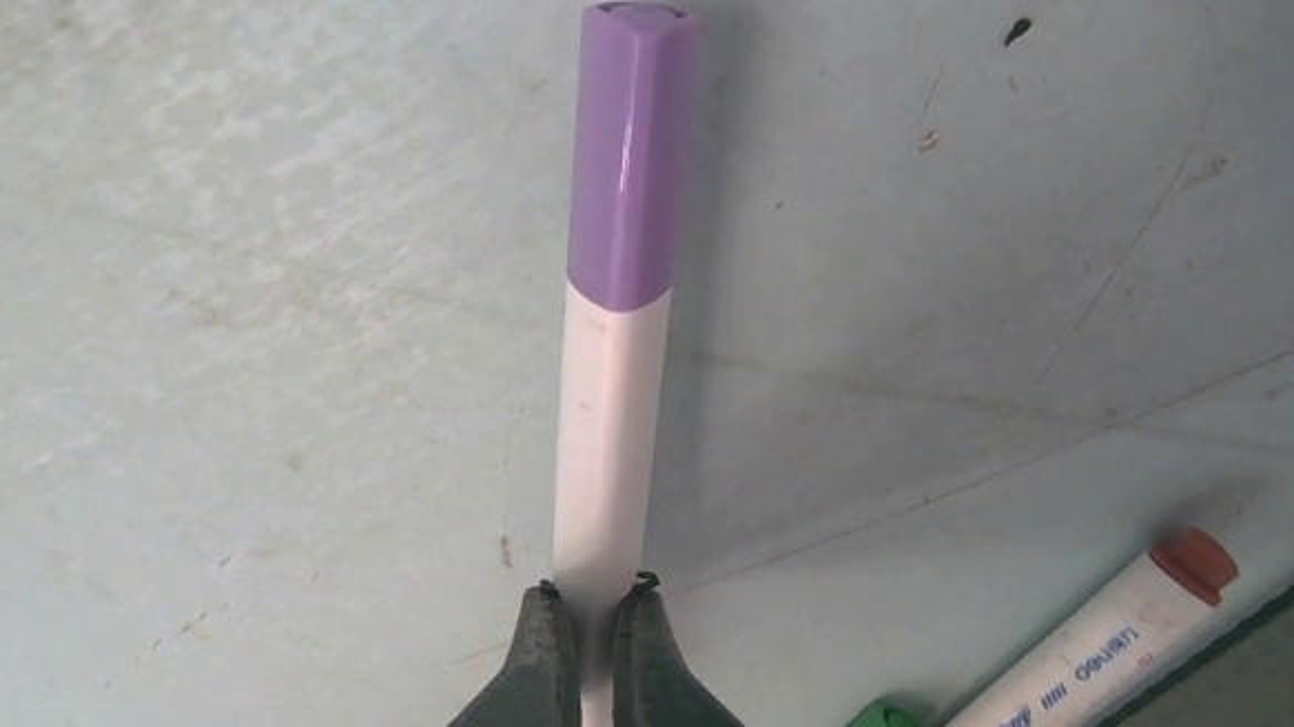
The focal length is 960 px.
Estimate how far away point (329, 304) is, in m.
0.130
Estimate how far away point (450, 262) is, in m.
0.126
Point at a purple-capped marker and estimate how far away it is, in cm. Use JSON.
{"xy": [639, 36], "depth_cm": 9.7}
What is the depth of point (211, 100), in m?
0.114
